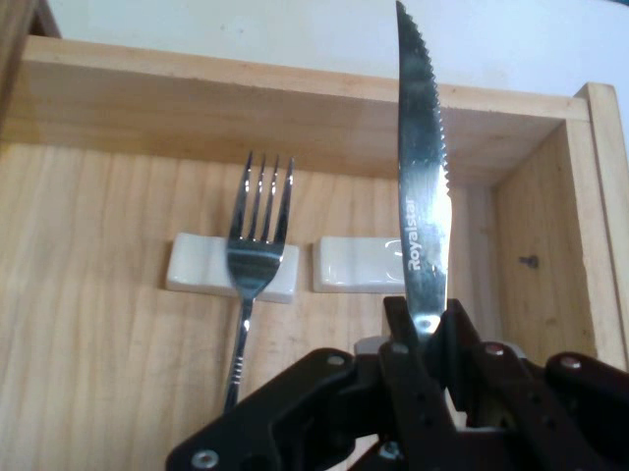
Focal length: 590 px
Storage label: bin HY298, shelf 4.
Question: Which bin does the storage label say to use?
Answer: The label says to use bin HY298.

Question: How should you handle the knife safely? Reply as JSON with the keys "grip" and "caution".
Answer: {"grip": "hold it firmly by the handle end", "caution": "keep the serrated blade away from people and move slowly"}

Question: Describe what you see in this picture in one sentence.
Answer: A black gripper holds a serrated knife upright over a light wooden tray, where a metal fork rests on one of two white blocks.

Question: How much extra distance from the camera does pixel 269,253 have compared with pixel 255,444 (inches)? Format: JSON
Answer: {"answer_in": 9.1}

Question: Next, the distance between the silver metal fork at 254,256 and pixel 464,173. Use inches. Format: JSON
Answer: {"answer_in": 5.9}

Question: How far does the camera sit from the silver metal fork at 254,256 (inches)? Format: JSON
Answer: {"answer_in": 13.2}

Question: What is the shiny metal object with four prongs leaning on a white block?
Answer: It is a fork.

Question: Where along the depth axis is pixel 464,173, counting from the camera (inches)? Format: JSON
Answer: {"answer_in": 15.1}

